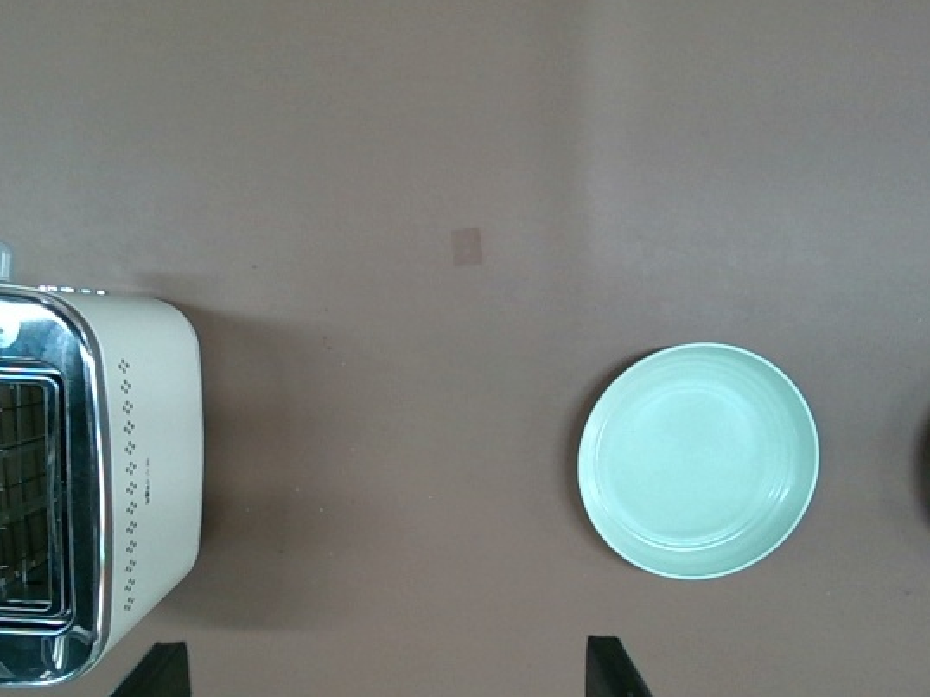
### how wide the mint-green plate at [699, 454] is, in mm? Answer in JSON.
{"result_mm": 198}

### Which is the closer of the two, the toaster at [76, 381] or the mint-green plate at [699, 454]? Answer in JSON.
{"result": "toaster"}

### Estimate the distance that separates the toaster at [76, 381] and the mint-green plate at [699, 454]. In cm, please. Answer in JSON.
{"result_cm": 47.0}

